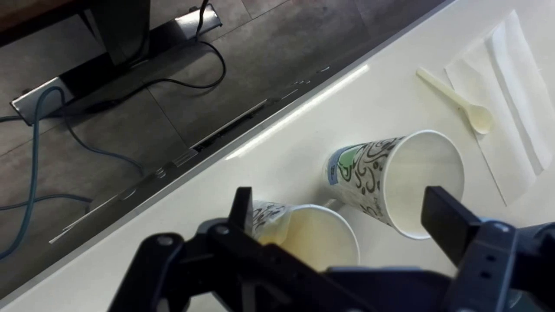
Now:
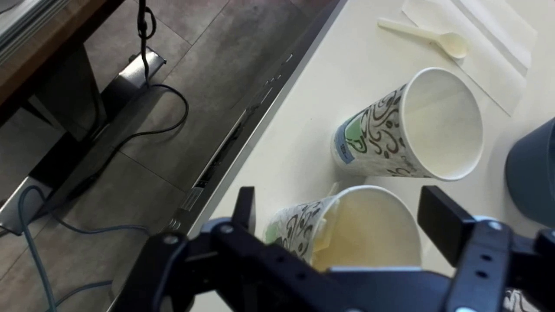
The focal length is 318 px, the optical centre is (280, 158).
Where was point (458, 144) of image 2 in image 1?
hidden
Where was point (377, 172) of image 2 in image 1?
[351, 202]
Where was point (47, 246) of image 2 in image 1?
[50, 146]
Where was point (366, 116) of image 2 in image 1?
[362, 150]
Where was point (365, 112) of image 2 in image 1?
[364, 145]
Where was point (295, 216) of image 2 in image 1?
[260, 209]
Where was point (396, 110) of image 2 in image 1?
[386, 155]
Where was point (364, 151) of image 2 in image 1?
[348, 179]
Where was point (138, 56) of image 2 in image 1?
[198, 10]
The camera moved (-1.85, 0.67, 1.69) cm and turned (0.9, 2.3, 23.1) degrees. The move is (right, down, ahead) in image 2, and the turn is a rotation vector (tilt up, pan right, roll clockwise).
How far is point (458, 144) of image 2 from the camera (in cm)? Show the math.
Match in image 1: hidden, so can't triangulate
Depth by eye ≈ 26.8 cm
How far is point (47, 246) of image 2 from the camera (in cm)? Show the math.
Match in image 1: (50, 146)
Lens distortion: small
Corrected for the turn = (50, 146) rotated by (-0.9, -2.3, -23.1) degrees = (45, 247)
Shift in x = 45 - 47 = -2 px, too small to triangulate
Depth by eye ≈ 88.5 cm
